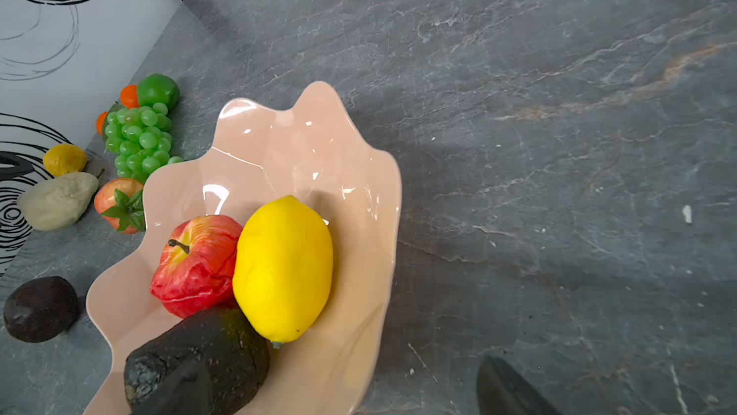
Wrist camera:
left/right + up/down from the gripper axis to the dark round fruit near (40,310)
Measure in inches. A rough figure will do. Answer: 12 in to the left; 7 in down
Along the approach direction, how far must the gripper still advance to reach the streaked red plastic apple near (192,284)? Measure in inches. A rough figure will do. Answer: 4 in
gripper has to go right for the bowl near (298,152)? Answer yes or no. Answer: no
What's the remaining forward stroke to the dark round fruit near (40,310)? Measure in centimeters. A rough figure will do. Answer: 19 cm
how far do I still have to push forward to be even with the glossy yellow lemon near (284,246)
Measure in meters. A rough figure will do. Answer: 0.10 m
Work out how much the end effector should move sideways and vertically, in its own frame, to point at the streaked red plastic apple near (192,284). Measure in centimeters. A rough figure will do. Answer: 9 cm to the left; 6 cm down
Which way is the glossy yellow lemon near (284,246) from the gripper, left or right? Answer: left
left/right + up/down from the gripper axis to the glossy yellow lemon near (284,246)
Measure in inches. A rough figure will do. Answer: 1 in to the left; 1 in down
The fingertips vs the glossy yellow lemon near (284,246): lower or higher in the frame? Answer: lower
